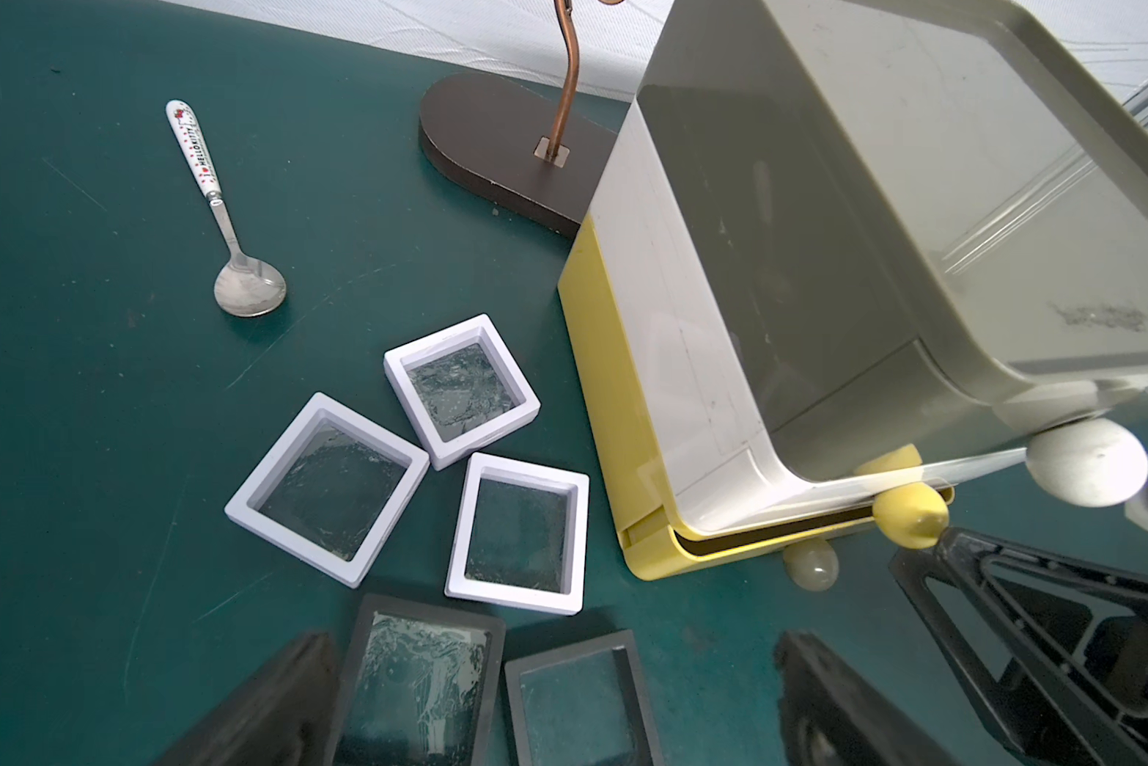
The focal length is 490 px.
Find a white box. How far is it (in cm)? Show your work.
Location: (322, 414)
Endpoints: (269, 450), (394, 524)
Apparent span = sqrt((394 - 269)^2 + (524 - 450)^2) = 145 px
True span: about 7.0 cm
Distance from the camera = focal length * true span / apparent span = 490 * 7.0 / 145 = 23.7 cm
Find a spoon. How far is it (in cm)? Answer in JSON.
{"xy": [249, 290], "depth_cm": 28.0}
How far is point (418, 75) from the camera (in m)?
0.423
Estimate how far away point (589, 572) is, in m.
0.276
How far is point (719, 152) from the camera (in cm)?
19.0
